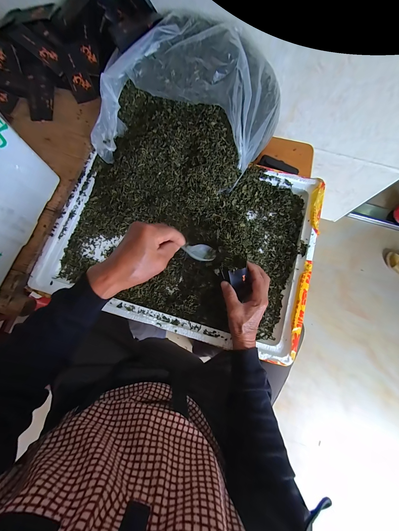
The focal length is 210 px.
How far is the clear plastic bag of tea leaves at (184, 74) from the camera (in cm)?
49.3
